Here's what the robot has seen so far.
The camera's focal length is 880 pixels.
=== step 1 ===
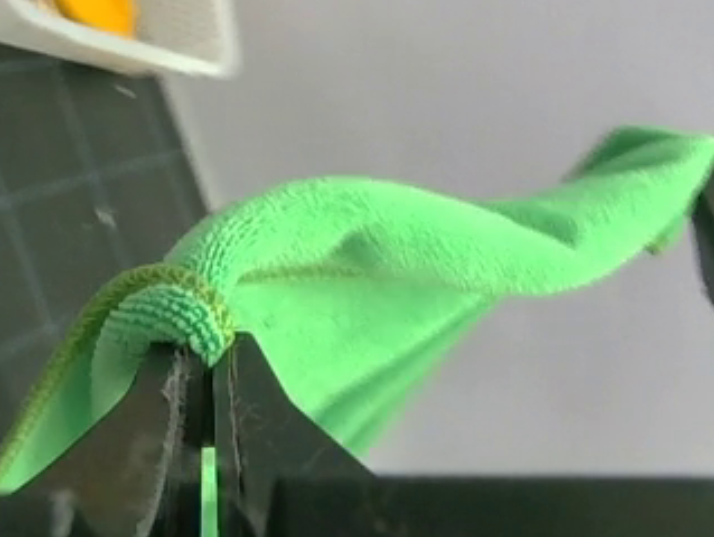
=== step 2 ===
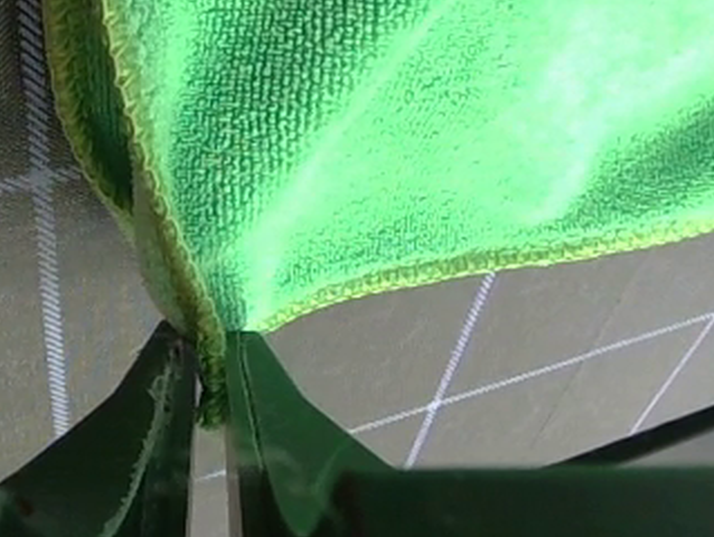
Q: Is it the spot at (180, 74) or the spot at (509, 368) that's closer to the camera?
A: spot at (180, 74)
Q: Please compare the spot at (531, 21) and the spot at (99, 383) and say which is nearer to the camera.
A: spot at (531, 21)
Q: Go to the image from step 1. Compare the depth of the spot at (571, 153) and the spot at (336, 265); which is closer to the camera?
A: spot at (336, 265)
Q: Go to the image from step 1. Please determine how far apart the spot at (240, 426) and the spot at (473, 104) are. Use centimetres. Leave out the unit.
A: 74.1
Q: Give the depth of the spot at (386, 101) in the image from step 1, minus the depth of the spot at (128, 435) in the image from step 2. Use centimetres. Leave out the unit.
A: 75.3
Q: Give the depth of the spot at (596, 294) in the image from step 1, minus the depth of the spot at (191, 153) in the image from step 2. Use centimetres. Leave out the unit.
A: 68.2
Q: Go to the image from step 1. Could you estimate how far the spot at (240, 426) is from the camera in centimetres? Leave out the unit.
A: 9.7
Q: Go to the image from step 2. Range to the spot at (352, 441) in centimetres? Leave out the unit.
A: 9.7
